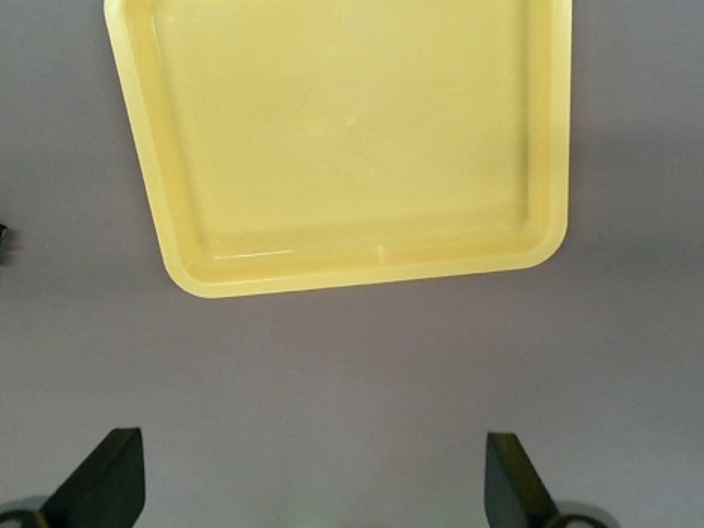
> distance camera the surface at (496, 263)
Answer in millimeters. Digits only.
482
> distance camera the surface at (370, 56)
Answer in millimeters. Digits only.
443
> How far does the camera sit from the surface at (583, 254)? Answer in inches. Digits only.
20.0
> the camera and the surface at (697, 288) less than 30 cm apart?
no
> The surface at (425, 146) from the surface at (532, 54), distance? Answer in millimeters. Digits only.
108
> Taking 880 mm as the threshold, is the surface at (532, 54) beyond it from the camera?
no
